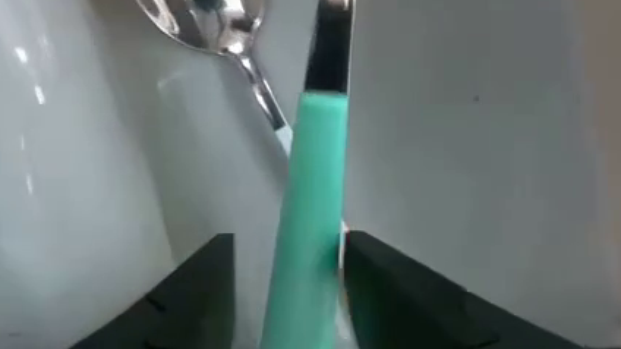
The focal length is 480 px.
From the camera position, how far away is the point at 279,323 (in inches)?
3.95

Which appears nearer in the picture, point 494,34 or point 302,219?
point 302,219

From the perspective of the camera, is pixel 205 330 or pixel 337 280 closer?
pixel 205 330

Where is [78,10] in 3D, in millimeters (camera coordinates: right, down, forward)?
(-64, -45, 125)

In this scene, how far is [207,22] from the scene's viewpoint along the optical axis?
5.01 inches

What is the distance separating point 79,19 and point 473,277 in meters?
0.135

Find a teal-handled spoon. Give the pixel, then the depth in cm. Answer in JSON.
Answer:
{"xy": [302, 195], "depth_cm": 10.0}

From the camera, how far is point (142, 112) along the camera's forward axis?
132 mm

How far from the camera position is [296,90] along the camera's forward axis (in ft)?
0.437

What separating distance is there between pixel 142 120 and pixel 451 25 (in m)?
0.090

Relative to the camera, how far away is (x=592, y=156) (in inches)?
5.65

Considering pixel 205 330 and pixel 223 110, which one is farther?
pixel 223 110

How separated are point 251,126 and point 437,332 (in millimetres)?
83

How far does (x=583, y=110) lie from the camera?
14.1cm

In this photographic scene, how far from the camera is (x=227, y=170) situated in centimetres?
13.6

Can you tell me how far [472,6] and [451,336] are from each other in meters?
0.100

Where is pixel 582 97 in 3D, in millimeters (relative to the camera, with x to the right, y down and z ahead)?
(74, -21, 141)

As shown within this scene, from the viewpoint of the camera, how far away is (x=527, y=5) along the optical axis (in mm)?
136
